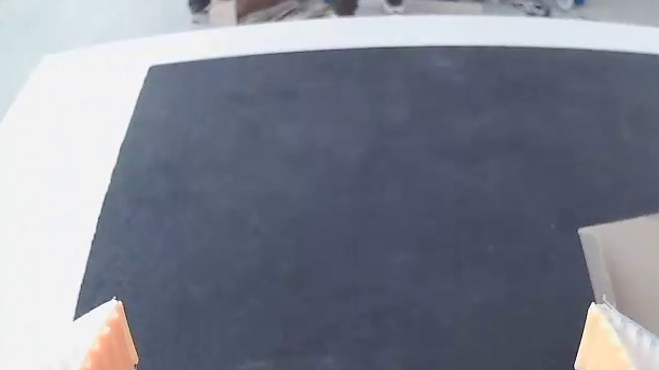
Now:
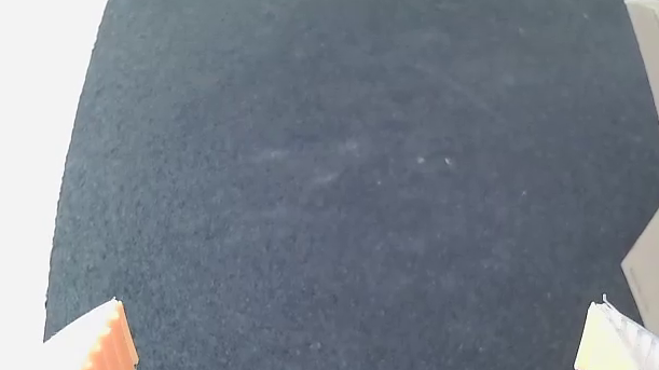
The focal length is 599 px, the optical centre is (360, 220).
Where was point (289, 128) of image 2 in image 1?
[272, 343]
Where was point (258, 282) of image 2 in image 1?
out of view
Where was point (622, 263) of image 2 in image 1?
out of view
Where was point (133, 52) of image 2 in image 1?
[130, 251]
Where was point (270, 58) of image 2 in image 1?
[256, 274]
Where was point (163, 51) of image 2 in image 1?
[158, 255]
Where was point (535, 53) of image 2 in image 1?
[501, 270]
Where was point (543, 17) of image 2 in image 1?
[511, 232]
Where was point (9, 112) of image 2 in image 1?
[14, 286]
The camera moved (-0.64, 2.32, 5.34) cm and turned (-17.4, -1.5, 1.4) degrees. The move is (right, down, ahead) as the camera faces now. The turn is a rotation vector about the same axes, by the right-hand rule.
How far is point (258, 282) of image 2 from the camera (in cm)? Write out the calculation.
Same point in image 1: out of view, so can't triangulate
Estimated depth ≈ 38.6 cm
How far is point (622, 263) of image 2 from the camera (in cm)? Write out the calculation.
Same point in image 1: out of view, so can't triangulate
Estimated depth ≈ 38.3 cm
